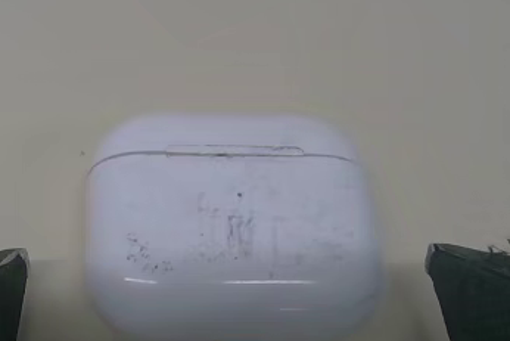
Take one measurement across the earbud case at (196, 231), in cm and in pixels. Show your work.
Actual size ≈ 4.8 cm
Opposite edges: (86, 230), (376, 234)
Size in the image = √((376 − 86)² + (234 − 230)²) = 290 px
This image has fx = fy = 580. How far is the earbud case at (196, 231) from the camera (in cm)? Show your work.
Depth = focal length × actual size / size in the image = 580 × 4.8 / 290 = 9.6 cm
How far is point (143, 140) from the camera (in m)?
0.10
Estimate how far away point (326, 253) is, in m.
0.09
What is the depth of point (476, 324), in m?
0.09
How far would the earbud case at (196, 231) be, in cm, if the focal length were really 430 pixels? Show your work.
Depth = focal length × actual size / size in the image = 430 × 4.8 / 290 = 7.1 cm
